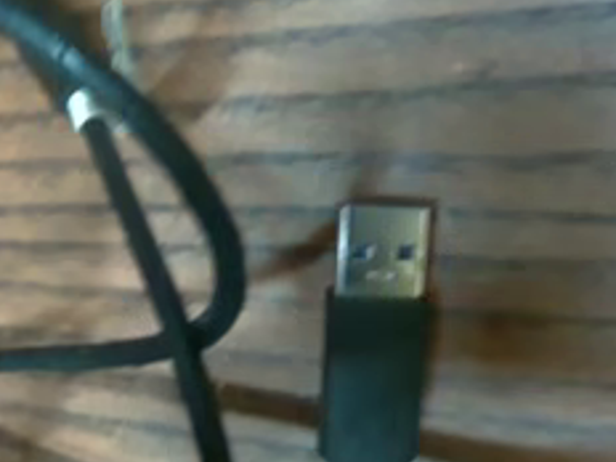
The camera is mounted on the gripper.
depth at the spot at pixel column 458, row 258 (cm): 12.6
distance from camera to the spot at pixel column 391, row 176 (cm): 12.7
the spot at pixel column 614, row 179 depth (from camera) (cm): 12.1
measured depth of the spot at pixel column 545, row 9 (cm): 12.0
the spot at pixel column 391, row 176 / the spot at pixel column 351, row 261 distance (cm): 1.3
